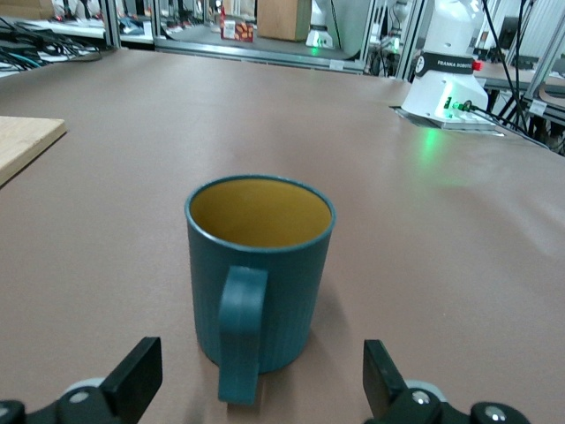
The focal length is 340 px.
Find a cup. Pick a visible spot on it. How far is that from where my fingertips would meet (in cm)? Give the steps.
Where the fingertips would meet: at (263, 345), depth ≈ 16.4 cm
Cup: at (259, 229), depth ≈ 23.5 cm
Ahead = object depth - fingertip depth = 23.5 - 16.4 = 7.1 cm
Right of the fingertips ≈ -0.7 cm
Down from the fingertips ≈ -5.3 cm
Total distance = √(ahead² + right² + down²) = √(7.1² + (-0.7)² + (-5.3)²) = 8.9 cm
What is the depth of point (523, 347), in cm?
24.2
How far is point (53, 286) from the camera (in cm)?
24.6
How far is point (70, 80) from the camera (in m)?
0.805
